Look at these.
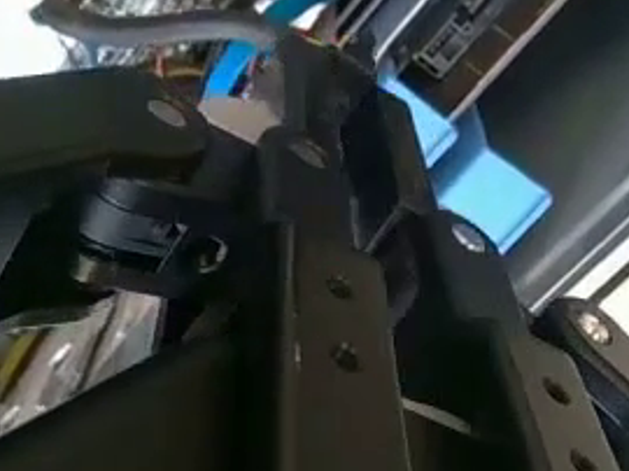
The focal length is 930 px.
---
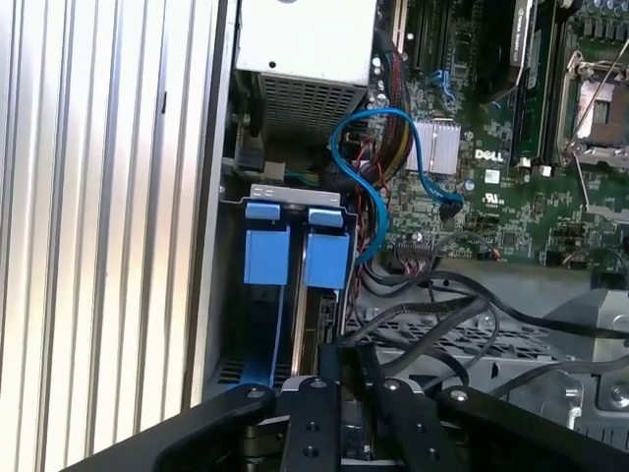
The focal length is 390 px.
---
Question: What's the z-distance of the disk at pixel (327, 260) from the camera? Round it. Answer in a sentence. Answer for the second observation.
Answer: The disk at pixel (327, 260) is at a depth of 0.19 m.

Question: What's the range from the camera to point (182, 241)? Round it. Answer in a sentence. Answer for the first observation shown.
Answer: The photo places point (182, 241) at a depth of 0.11 m.

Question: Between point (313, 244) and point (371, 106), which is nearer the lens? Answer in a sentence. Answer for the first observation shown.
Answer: Of point (371, 106) and point (313, 244), the lower depth value goes to point (313, 244).

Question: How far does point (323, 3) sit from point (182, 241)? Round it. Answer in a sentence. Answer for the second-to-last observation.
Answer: The 3D distance between point (182, 241) and point (323, 3) comes to 0.16 m.

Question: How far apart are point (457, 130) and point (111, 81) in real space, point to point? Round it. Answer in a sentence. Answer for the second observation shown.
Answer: Between point (457, 130) and point (111, 81), the distance is 0.29 m.

